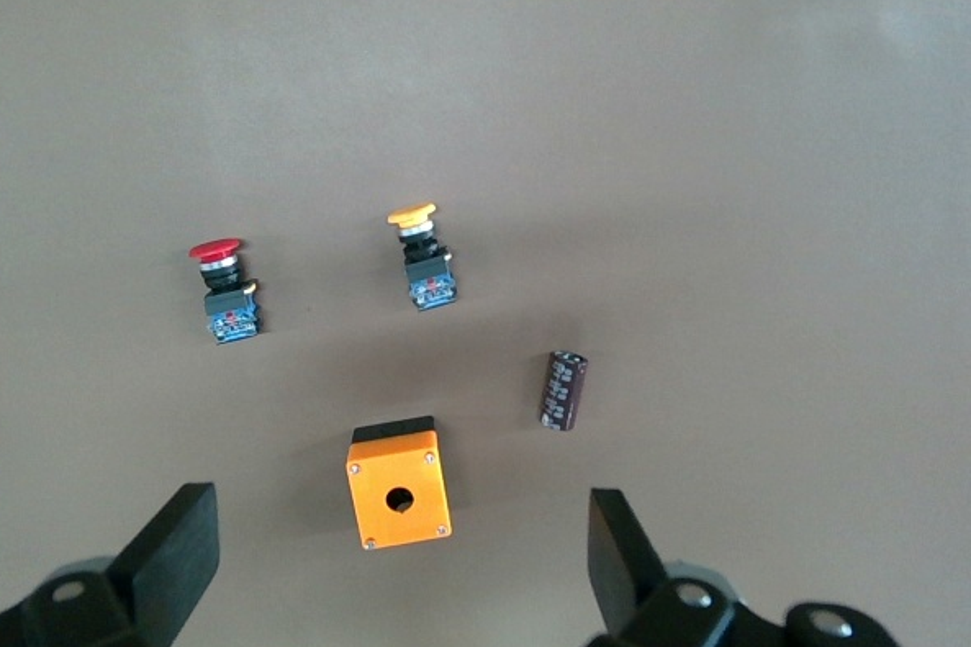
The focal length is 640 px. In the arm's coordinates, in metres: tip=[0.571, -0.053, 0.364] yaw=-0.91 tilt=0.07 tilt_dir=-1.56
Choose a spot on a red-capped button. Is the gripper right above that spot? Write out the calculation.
Red-capped button: at (220, 249)
Spot straight below the gripper: (410, 282)
Gap right in the image ≈ -0.146 m
Gap up in the image ≈ 0.027 m
Image right, in the arm's axes = (cos(yaw), sin(yaw)) = (cos(-0.91), sin(-0.91)) = (0.614, -0.790)
Image up, in the arm's axes = (-sin(yaw), cos(yaw)) = (0.790, 0.614)
Move = gap right × image right + gap up × image up = -0.146 × (0.614, -0.790) + 0.027 × (0.790, 0.614) = (-0.068, 0.132) m
New position = tip + move = (0.571, -0.053) + (-0.068, 0.132) = (0.503, 0.079) m
Length of the move = √((-0.068)² + 0.132²) = 0.148 m
Lined up (within 0.02 m)? 0.148 ≥ 0.02, so no
